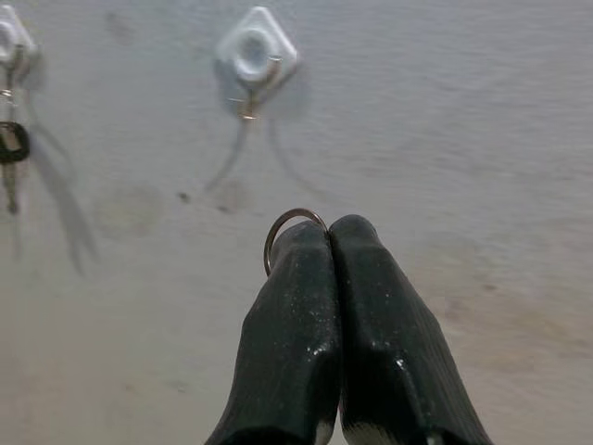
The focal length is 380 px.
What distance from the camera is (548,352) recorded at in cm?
22.9

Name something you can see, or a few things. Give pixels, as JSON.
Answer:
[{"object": "key ring", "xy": [282, 231]}]

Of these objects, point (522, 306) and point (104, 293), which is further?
point (104, 293)

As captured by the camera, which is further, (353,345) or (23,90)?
(23,90)

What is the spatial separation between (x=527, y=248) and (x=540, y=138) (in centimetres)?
6.3

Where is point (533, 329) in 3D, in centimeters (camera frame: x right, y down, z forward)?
(14.7, 6.7, 22.8)

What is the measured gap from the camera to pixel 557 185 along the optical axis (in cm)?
20.1

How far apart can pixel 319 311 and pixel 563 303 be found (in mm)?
222

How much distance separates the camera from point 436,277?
0.789 feet

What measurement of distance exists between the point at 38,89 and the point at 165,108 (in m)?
0.132

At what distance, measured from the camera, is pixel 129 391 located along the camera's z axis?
40.4 cm

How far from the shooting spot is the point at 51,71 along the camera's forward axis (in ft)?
1.021

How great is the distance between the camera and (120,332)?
14.91 inches

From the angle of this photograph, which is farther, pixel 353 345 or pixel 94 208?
pixel 94 208

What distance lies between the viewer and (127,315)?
1.205 ft

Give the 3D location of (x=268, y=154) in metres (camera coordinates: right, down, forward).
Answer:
(-0.018, -0.046, 0.260)

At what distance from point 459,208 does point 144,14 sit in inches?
9.92

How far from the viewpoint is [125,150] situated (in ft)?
1.009
